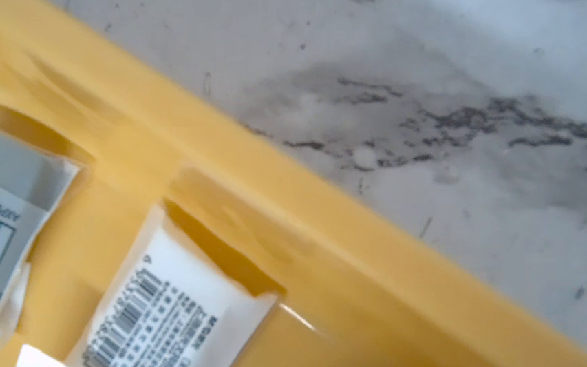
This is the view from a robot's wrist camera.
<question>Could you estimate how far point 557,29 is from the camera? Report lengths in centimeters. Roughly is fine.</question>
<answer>12</answer>
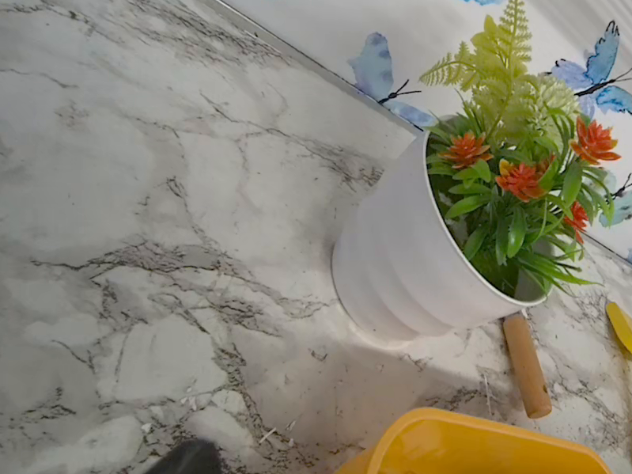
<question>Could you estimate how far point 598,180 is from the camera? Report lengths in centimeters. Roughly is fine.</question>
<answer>27</answer>
